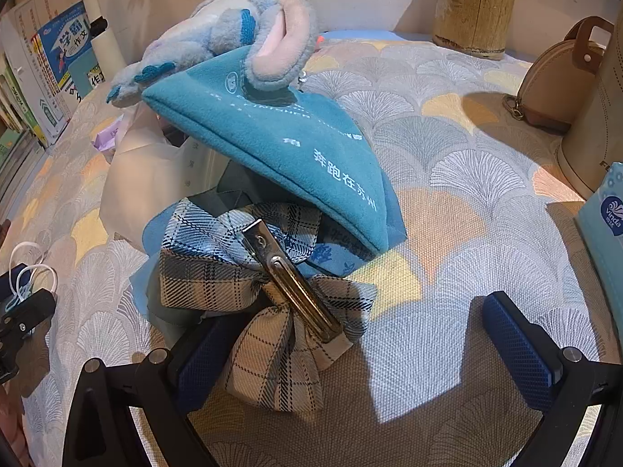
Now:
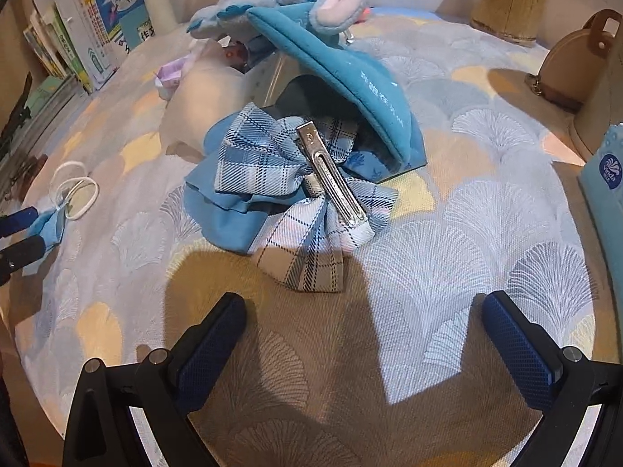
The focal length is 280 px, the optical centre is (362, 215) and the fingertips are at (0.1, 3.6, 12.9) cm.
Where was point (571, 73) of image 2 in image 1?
[556, 93]
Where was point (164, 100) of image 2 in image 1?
[109, 165]
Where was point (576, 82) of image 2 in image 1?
[562, 101]
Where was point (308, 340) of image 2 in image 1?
[303, 460]
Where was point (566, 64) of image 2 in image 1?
[550, 83]
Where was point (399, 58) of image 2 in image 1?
[360, 93]
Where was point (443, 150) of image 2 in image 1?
[425, 215]
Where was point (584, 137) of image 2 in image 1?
[576, 165]
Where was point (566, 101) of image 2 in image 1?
[552, 123]
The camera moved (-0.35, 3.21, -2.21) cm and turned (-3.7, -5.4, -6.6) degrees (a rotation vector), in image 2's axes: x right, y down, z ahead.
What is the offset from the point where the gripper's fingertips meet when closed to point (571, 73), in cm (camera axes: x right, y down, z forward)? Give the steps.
Match in image 1: (556, 93)
Lens distortion: too large to triangulate
Estimated depth ≈ 15.2 cm
Right of the camera ≈ 16.3 cm
Down from the camera ≈ -11.0 cm
Offset = (right, down, depth) − fingertips = (16.3, -11.0, 15.2) − (0.1, 3.6, 12.9) = (16.2, -14.6, 2.3) cm
Between the fingers? no
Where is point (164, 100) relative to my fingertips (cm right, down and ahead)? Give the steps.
Match in image 1: (109, 165)
Lens distortion: too large to triangulate
Estimated depth ≈ 20.4 cm
Right of the camera ≈ -19.2 cm
Down from the camera ≈ -11.1 cm
Offset = (right, down, depth) − fingertips = (-19.2, -11.1, 20.4) − (0.1, 3.6, 12.9) = (-19.3, -14.7, 7.5) cm
Between the fingers? no
